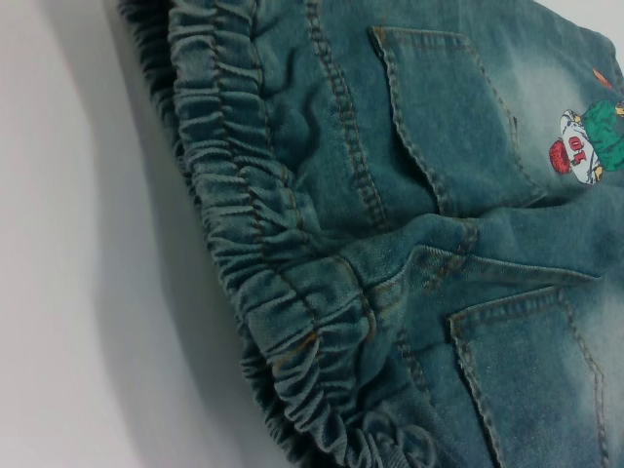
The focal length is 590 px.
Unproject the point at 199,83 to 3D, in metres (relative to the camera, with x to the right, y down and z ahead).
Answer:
(-0.036, -0.054, 0.206)

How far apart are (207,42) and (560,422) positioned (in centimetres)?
25.9

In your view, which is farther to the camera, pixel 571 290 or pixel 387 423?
pixel 571 290

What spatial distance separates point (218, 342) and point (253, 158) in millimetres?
66

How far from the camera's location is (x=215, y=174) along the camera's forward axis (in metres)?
0.20

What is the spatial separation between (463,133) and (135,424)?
0.24m

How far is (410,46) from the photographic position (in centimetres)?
31.3

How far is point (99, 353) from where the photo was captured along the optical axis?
18.0cm

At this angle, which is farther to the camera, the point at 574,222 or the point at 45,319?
the point at 574,222

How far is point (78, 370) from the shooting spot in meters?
0.17

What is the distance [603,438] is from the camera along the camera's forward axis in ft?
1.13

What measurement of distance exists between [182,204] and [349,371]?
85 millimetres

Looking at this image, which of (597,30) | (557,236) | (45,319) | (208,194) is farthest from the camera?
(597,30)

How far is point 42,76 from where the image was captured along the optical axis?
7.58 inches

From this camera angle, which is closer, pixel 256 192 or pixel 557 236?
pixel 256 192

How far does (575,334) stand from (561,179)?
0.12m

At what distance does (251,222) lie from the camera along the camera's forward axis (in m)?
0.20

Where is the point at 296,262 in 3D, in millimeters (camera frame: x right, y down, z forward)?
(-3, 9, 213)

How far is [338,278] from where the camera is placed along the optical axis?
21.4cm

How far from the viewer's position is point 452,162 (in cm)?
31.2

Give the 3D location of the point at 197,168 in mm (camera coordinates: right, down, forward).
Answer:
(-36, -24, 201)

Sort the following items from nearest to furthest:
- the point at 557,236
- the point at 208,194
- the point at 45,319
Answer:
the point at 45,319 → the point at 208,194 → the point at 557,236

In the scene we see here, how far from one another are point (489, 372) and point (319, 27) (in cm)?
17.9
